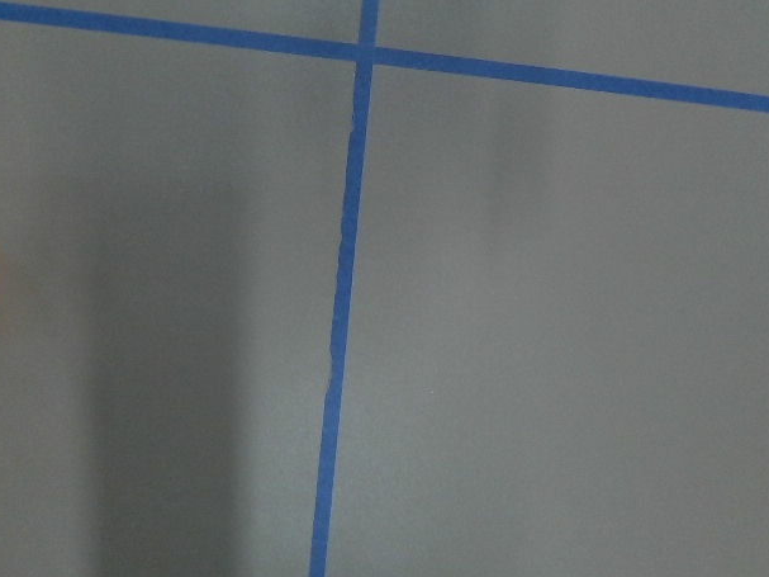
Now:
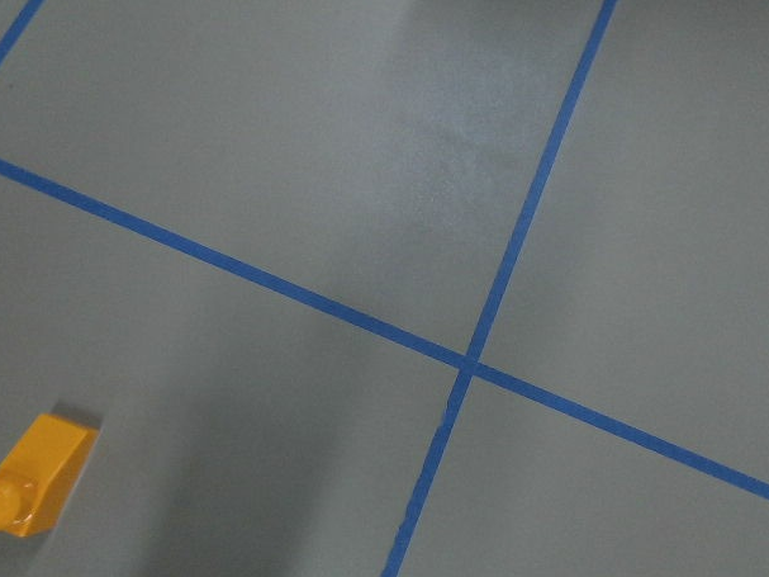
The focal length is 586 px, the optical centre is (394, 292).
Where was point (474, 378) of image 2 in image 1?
[375, 67]
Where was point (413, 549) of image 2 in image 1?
[360, 265]
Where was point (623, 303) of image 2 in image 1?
out of view
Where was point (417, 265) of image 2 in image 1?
out of view
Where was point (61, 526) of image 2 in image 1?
out of view
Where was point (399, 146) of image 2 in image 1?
out of view
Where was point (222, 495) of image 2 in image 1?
[144, 270]
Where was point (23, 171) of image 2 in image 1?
out of view
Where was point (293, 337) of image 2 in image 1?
[155, 81]
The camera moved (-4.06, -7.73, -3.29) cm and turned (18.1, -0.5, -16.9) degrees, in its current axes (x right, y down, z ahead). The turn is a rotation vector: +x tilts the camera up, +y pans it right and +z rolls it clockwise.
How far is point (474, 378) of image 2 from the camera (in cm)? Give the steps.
In image 1: (375, 67)
Lens distortion: small
With the camera's turn undone = (375, 67) rotated by (-18.1, 0.5, 16.9) degrees = (417, 264)
Disparity in y = 264 - 378 = -114 px
Pixels from centre = 264 - 292 = -28 px
Depth = (focal length * move down - pixels from centre * move ahead) / disparity = (586 * (-7.73) - (-28) * (-3.29)) / (-114) = (-4529.78 - 92.12) / (-114) = -4621.9 / (-114) = 40.5 cm
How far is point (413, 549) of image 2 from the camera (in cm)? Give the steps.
In image 1: (360, 265)
Lens distortion: small
With the camera's turn undone = (360, 265) rotated by (-18.1, 0.5, 16.9) degrees = (346, 443)
Disparity in y = 443 - 549 = -106 px
Pixels from centre = 443 - 292 = 151 px
Depth = (focal length * move down - pixels from centre * move ahead) / disparity = (586 * (-7.73) - 151 * (-3.29)) / (-106) = (-4529.78 - (-496.79)) / (-106) = -4032.99 / (-106) = 38.0 cm
